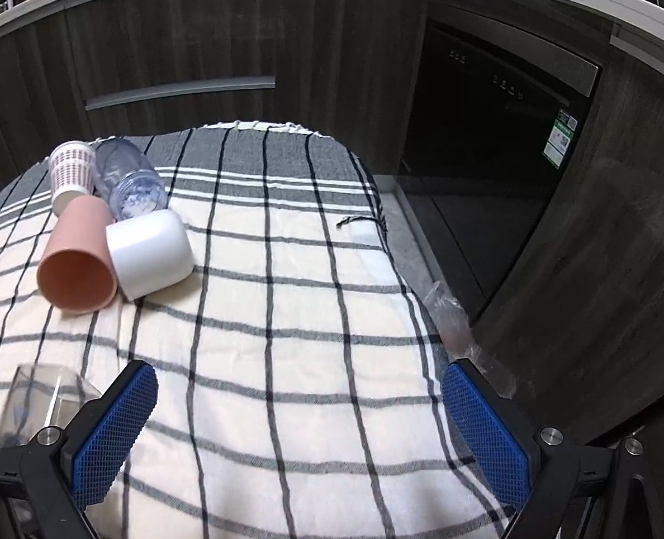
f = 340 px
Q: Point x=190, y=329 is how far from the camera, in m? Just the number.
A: 0.262
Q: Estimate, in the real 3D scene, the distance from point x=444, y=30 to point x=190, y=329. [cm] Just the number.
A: 84.8
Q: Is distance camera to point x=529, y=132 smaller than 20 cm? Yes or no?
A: no
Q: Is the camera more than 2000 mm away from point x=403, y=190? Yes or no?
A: no
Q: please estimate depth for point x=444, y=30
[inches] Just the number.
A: 26.1
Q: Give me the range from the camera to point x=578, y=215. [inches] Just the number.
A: 15.9
